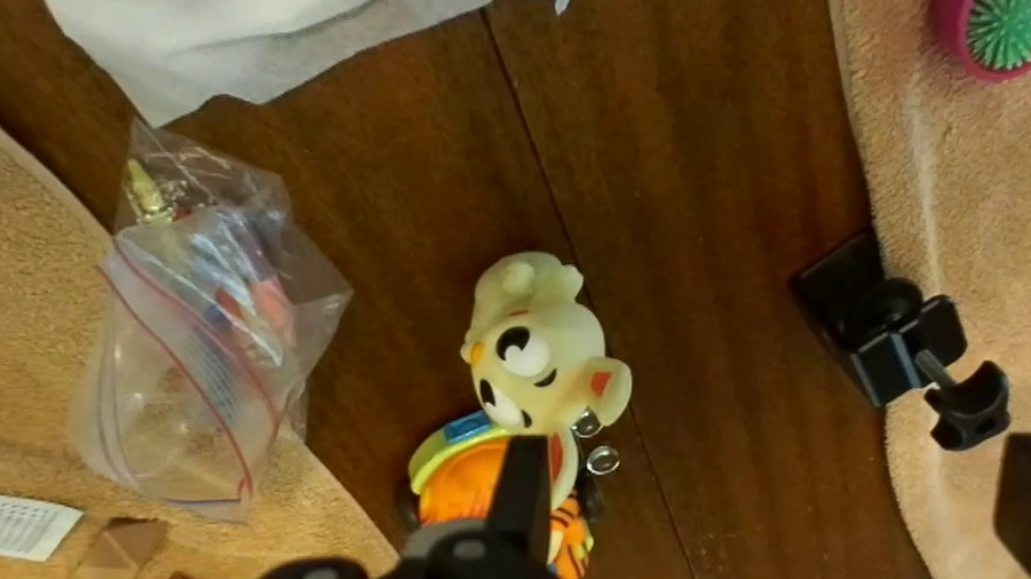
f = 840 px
From the image, estimate how long the plastic bag really is. In inches, please. Number only. 5
